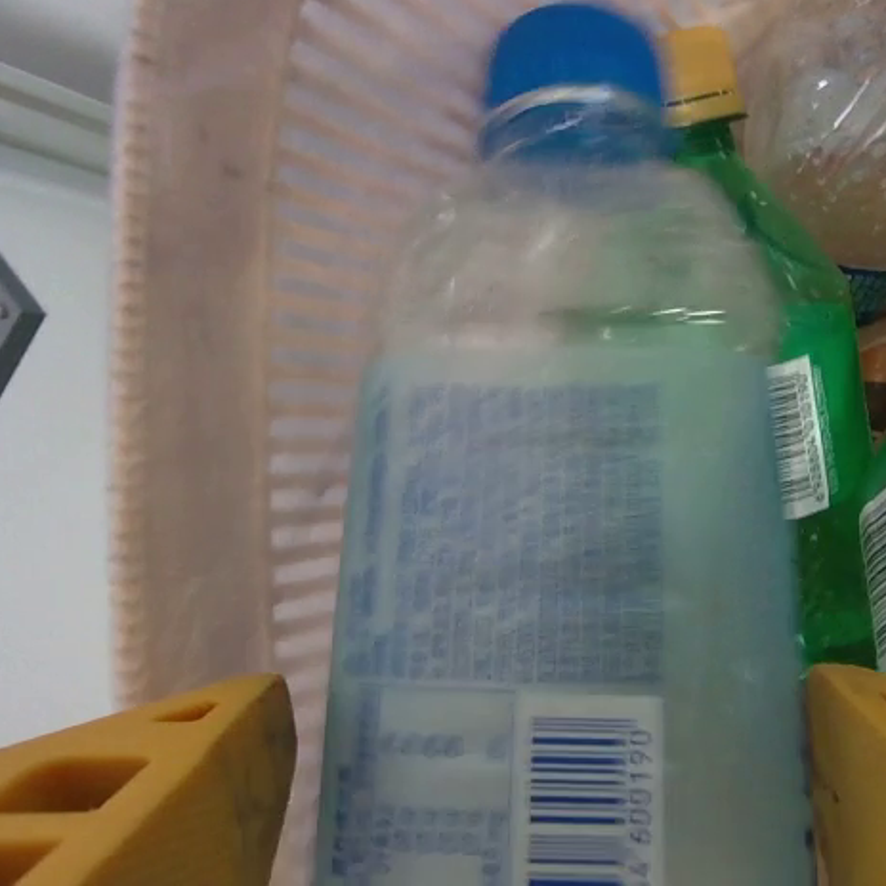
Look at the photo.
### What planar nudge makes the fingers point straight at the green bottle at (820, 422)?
Right: 53 millimeters, up: 11 millimeters.

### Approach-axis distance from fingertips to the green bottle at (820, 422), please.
60 millimeters.

